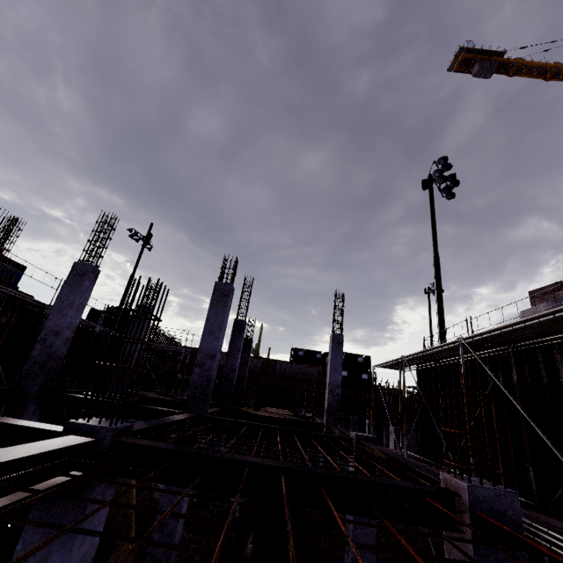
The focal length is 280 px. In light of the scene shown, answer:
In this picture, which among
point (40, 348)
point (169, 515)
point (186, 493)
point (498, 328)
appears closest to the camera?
point (169, 515)

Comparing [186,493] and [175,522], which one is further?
[175,522]

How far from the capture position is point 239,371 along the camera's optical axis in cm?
1809

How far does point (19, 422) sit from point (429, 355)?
1217cm

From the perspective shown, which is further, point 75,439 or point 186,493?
point 75,439

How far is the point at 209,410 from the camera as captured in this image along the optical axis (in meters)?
10.4

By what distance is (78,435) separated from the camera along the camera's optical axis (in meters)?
3.49

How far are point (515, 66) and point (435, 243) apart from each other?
4686 cm

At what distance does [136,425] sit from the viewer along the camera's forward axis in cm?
490

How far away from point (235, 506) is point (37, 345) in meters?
9.57

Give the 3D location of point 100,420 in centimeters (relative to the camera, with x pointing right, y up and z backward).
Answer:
(-233, -178, -362)

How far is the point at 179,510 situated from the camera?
286 inches

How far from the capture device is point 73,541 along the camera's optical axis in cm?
311

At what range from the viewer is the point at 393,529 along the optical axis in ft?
7.90

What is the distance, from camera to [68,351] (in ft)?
56.7

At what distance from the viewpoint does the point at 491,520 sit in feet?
10.1

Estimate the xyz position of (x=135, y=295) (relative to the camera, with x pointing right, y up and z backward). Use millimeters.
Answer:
(-2230, -208, -4285)

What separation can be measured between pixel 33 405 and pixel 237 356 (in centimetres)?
740

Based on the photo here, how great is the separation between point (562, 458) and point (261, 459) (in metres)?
5.44

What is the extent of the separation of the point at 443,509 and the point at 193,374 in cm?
699

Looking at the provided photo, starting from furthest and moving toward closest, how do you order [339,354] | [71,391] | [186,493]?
1. [339,354]
2. [71,391]
3. [186,493]

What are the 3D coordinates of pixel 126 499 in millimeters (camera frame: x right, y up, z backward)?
(-4593, -6441, -8328)

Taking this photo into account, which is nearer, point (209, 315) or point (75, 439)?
point (75, 439)
